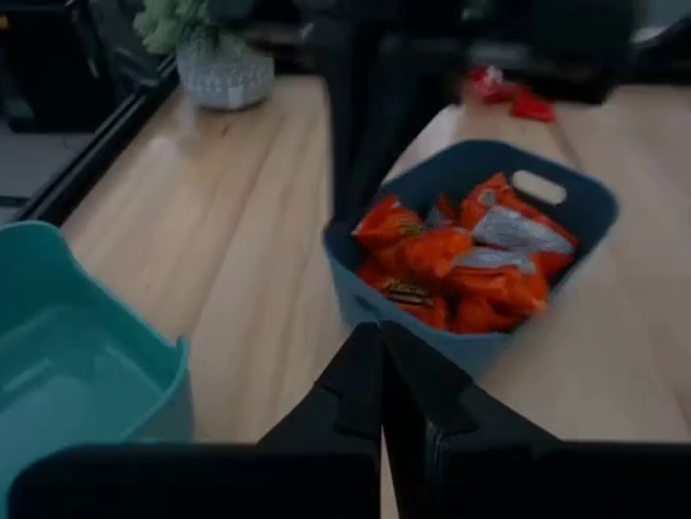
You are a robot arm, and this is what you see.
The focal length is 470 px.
Prompt: For this image, determine the depth of pixel (125, 154).
Response: 15.9 inches

Prompt: For this image, determine the depth of pixel (321, 317).
Response: 10.7 inches

Prompt: For this image, determine the depth of pixel (166, 413).
Response: 7.0 inches

Prompt: For this image, determine the depth of pixel (354, 348).
Response: 3.5 inches

